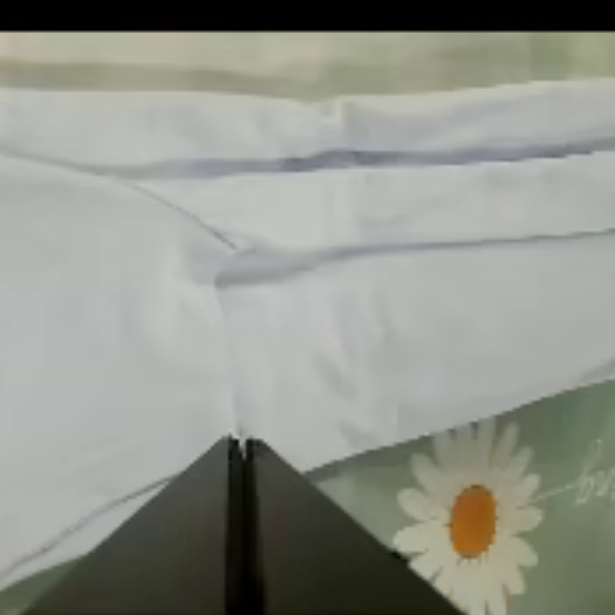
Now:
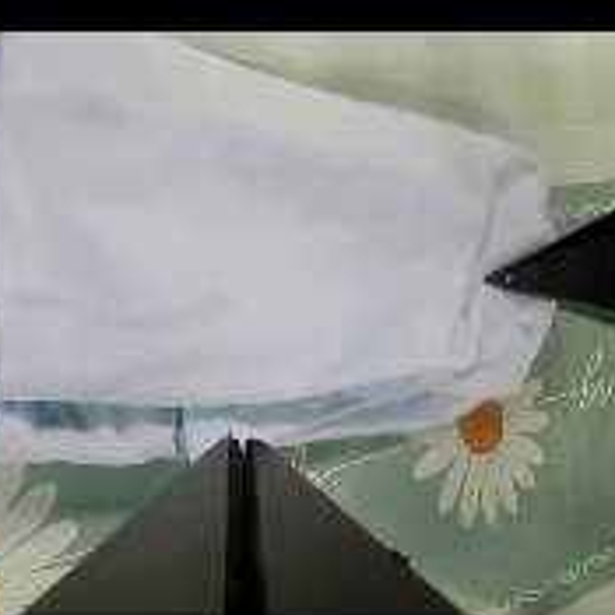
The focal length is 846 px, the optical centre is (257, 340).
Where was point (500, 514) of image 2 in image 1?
out of view
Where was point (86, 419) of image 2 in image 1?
hidden
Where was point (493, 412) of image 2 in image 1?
[486, 512]
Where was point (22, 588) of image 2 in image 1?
out of view
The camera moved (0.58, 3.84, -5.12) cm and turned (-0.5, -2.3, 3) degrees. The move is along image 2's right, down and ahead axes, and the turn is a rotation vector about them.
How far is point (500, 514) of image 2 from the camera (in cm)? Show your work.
In image 1: out of view, so can't triangulate
Depth ≈ 50.4 cm
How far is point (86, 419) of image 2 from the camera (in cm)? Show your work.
In image 1: hidden, so can't triangulate
Depth ≈ 36.3 cm
